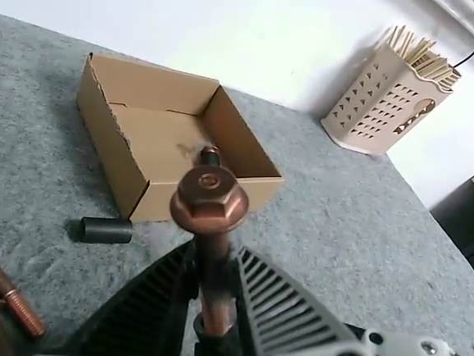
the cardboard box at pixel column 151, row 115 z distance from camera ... 39.9 cm
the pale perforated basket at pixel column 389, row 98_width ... 14.8 cm
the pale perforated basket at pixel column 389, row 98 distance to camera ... 54.0 cm
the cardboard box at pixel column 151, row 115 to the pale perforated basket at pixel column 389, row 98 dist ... 35.4 cm
